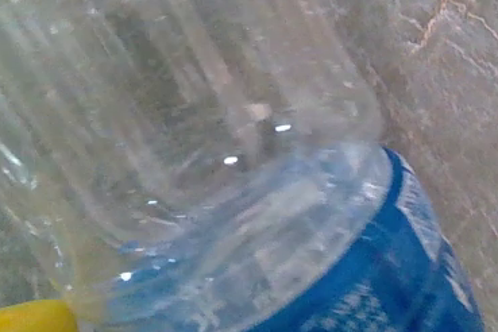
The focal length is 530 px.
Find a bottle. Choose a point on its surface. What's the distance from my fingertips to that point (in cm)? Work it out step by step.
Where the fingertips would meet: at (322, 313), depth: about 9.4 cm
Bottle: at (114, 41), depth: about 11.8 cm
Ahead = object depth - fingertip depth = 11.8 - 9.4 = 2.4 cm
Right of the fingertips: about -4.6 cm
Down from the fingertips: about -5.2 cm
Distance = sqrt(ahead^2 + right^2 + down^2) = sqrt(2.4^2 + (-4.6)^2 + (-5.2)^2) = 7.3 cm
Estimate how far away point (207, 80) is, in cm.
12.5
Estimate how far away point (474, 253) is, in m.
0.150
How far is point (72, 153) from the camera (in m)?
0.117
